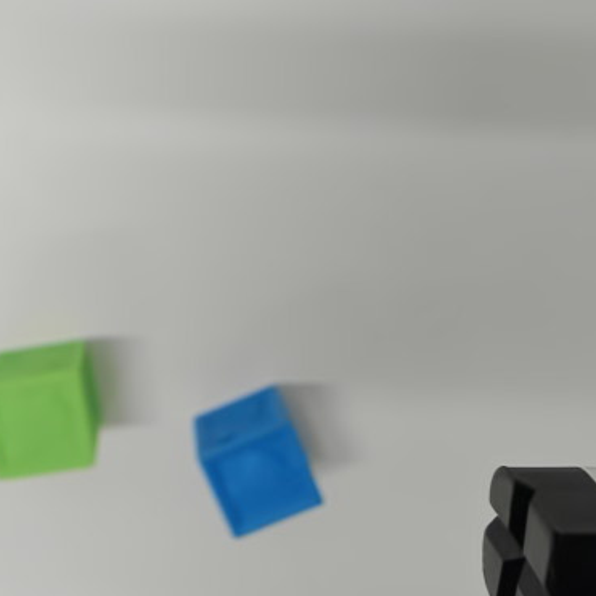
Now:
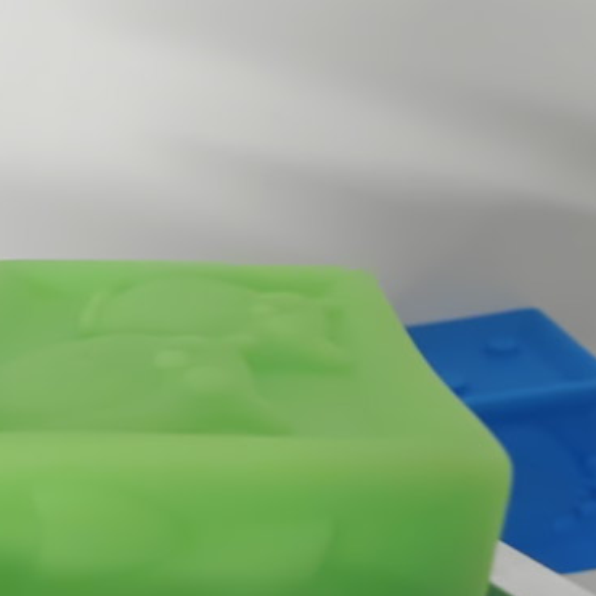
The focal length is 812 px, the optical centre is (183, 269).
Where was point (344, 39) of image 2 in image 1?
[142, 285]
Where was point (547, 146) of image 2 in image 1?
[252, 308]
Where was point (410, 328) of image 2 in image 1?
[217, 407]
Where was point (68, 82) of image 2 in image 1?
[20, 335]
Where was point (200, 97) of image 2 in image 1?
[83, 326]
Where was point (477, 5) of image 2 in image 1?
[198, 256]
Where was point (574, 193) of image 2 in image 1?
[272, 325]
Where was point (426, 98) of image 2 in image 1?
[188, 301]
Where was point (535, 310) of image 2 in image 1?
[273, 384]
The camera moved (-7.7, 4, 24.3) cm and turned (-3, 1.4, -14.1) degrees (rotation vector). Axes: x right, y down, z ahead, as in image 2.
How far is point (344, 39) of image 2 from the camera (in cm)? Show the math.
Match in image 1: (142, 285)
Lens distortion: small
With the camera's turn undone = (142, 285) rotated by (3, -1.4, 14.1) degrees = (125, 230)
Parallax in x = 125 - 344 = -219 px
Pixels from centre = 125 - 183 = -58 px
Depth = (focal length * move right - pixels from centre * move ahead) / parallax = (812 * (-7.7) - (-58) * 24.3) / (-219) = (-6252.4 - (-1409.4)) / (-219) = -4843 / (-219) = 22.1 cm
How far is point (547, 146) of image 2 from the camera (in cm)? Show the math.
Match in image 1: (252, 308)
Lens distortion: small
With the camera's turn undone = (252, 308) rotated by (3, -1.4, 14.1) degrees = (226, 279)
Parallax in x = 226 - 547 = -321 px
Pixels from centre = 226 - 183 = 43 px
Depth = (focal length * move right - pixels from centre * move ahead) / parallax = (812 * (-7.7) - 43 * 24.3) / (-321) = (-6252.4 - 1044.9) / (-321) = -7297.3 / (-321) = 22.7 cm
